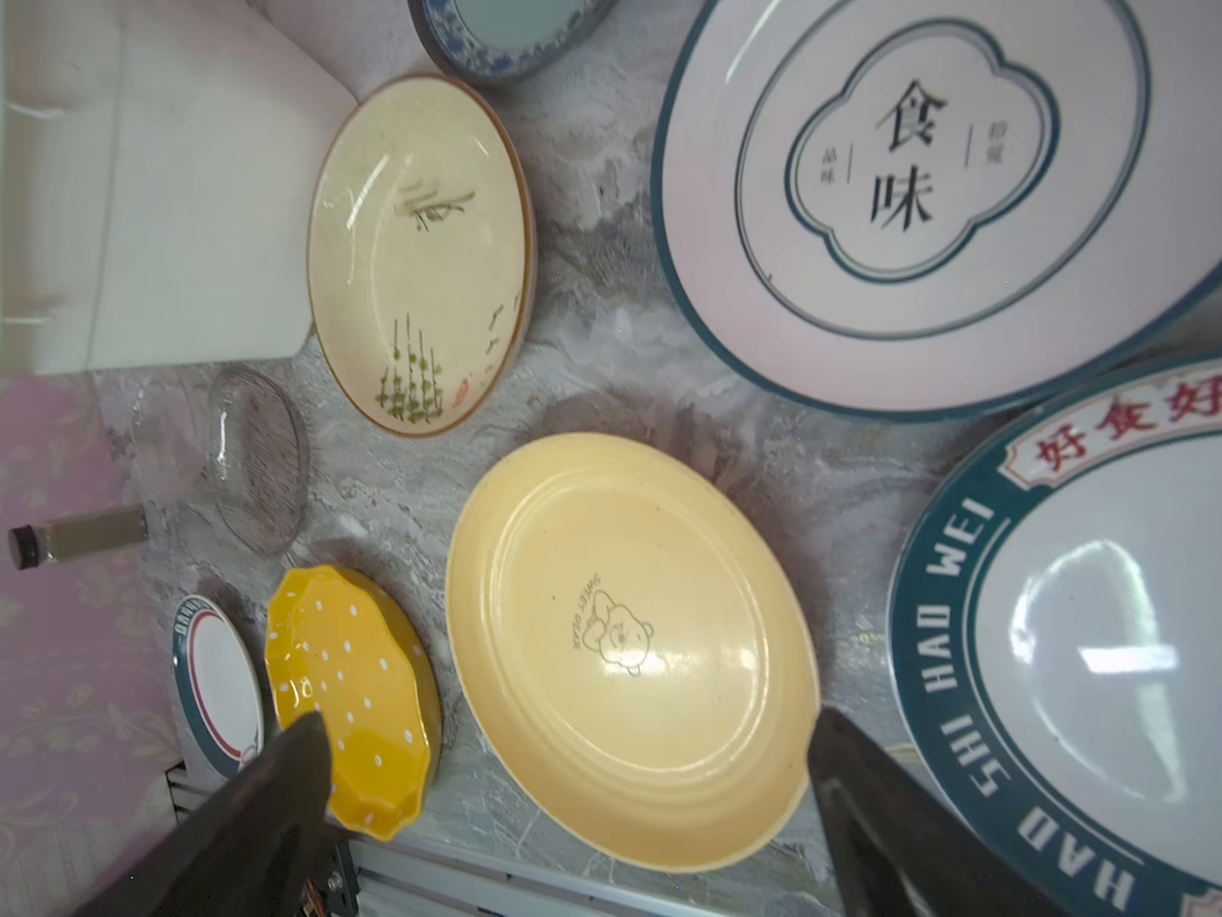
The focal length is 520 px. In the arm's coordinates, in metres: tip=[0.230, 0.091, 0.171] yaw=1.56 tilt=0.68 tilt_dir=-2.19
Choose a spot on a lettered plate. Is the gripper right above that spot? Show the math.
Lettered plate: pixel (1098, 635)
Spot straight below the gripper: (749, 547)
Error right in the image ≈ 0.108 m
Error up in the image ≈ -0.016 m
Image right, in the arm's axes = (cos(yaw), sin(yaw)) = (cos(1.56), sin(1.56)) = (0.011, 1.000)
Image up, in the arm's axes = (-sin(yaw), cos(yaw)) = (-1.000, 0.011)
Move = error right * image right + error up * image up = 0.108 * (0.011, 1.000) + (-0.016) * (-1.000, 0.011) = (0.017, 0.108) m
Goal = tip + move = (0.230, 0.091) + (0.017, 0.108) = (0.247, 0.199) m
Distance to move = sqrt(0.017^2 + 0.108^2) = 0.109 m
Lined up (within 0.02 m)? 0.109 >= 0.02, so no
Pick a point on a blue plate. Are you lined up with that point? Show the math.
Blue plate: pixel (510, 31)
Spot straight below the gripper: (749, 547)
Error right in the image ≈ -0.127 m
Error up in the image ≈ 0.232 m
Image right, in the arm's axes = (cos(yaw), sin(yaw)) = (cos(1.56), sin(1.56)) = (0.011, 1.000)
Image up, in the arm's axes = (-sin(yaw), cos(yaw)) = (-1.000, 0.011)
Move = error right * image right + error up * image up = -0.127 * (0.011, 1.000) + 0.232 * (-1.000, 0.011) = (-0.233, -0.124) m
Goal = tip + move = (0.230, 0.091) + (-0.233, -0.124) = (-0.003, -0.033) m
Distance to move = sqrt((-0.233)^2 + (-0.124)^2) = 0.264 m
Lined up (within 0.02 m)? 0.264 >= 0.02, so no
